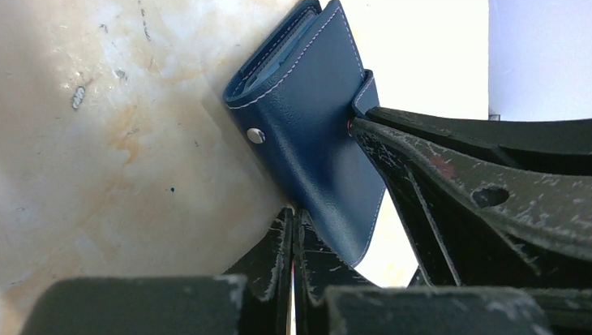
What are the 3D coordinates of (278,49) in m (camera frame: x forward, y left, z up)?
(0.132, 0.007, 0.045)

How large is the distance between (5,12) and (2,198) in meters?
0.04

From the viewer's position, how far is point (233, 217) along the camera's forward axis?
130mm

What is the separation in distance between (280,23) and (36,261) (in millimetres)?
114

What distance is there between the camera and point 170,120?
0.347 ft

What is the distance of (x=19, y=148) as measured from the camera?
76 millimetres

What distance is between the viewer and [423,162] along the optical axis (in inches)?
4.62

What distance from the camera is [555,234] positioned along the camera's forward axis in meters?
0.07

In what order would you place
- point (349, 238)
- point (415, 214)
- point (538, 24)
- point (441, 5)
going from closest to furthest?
point (415, 214) < point (349, 238) < point (441, 5) < point (538, 24)

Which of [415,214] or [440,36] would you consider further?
[440,36]

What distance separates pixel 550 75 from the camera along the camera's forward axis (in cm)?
53.2

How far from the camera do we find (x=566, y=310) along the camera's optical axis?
0.07m

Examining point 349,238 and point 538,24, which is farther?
point 538,24

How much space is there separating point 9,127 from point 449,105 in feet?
1.16

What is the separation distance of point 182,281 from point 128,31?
84 mm

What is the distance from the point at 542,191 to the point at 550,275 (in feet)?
0.06

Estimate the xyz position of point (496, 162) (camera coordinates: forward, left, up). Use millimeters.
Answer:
(105, -60, 1)

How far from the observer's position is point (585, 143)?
0.288 ft

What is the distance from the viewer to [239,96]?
0.372 ft

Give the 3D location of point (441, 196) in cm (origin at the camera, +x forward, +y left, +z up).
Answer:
(11.7, -4.9, -1.0)

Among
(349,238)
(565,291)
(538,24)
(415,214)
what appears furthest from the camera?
(538,24)

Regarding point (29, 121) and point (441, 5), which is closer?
point (29, 121)

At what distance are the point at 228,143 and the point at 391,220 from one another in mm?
164
